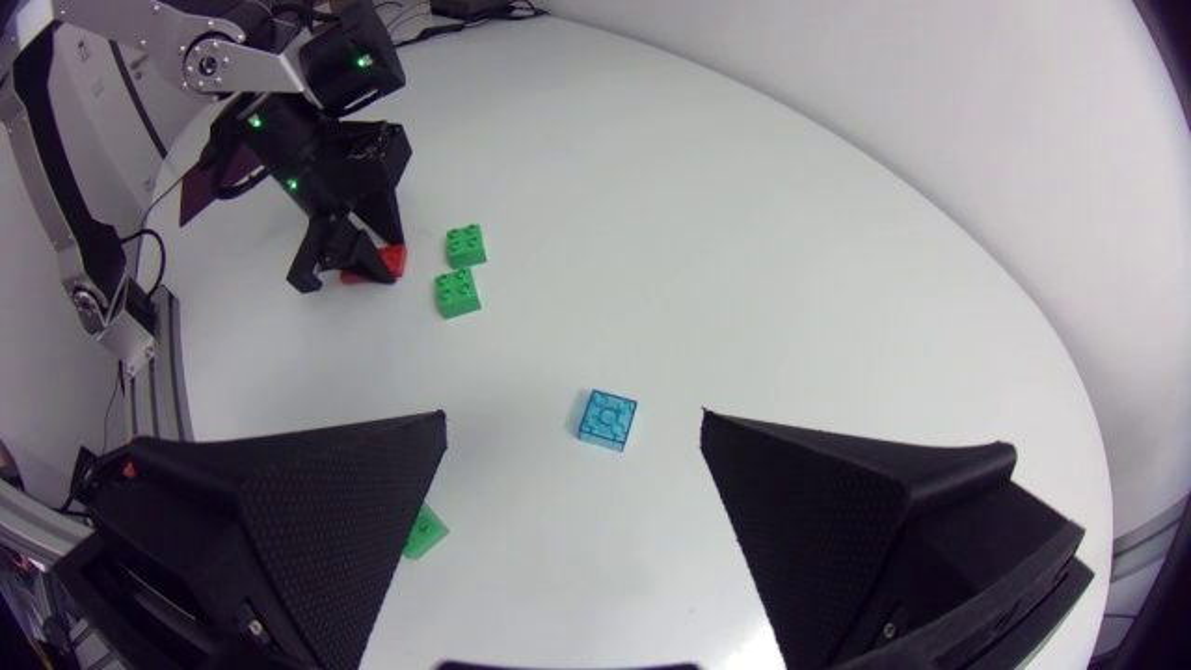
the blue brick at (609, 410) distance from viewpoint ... 268 mm
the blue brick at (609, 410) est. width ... 31 mm
